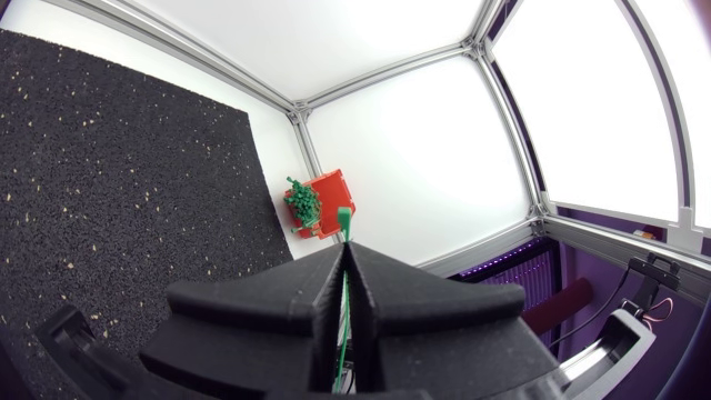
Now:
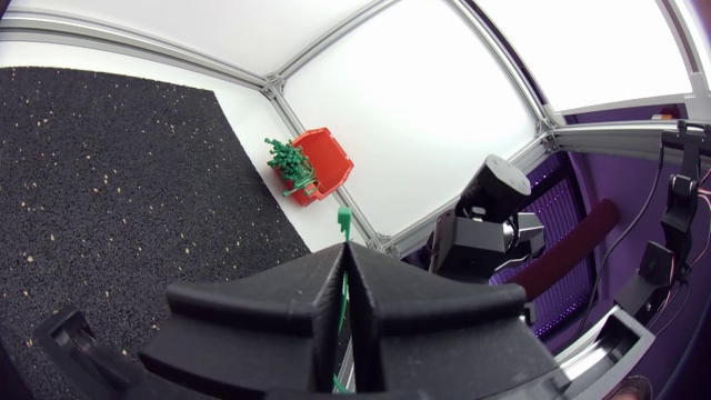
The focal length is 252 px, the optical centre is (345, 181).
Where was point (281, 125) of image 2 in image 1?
[298, 153]
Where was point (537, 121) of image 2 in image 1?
[531, 204]
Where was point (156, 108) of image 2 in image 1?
[196, 126]
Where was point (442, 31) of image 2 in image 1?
[468, 102]
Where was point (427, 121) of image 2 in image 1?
[431, 183]
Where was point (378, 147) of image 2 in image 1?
[381, 196]
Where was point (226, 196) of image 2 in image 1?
[244, 224]
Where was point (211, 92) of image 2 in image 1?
[245, 114]
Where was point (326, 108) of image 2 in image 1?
[346, 146]
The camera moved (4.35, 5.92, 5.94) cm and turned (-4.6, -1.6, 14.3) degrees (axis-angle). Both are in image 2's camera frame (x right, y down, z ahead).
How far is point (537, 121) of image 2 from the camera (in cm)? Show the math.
Match in image 1: (531, 204)
Lens distortion: too large to triangulate
Depth by eye ≈ 68.0 cm
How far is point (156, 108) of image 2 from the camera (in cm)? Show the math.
Match in image 1: (196, 126)
Lens distortion: too large to triangulate
Depth by eye ≈ 31.1 cm
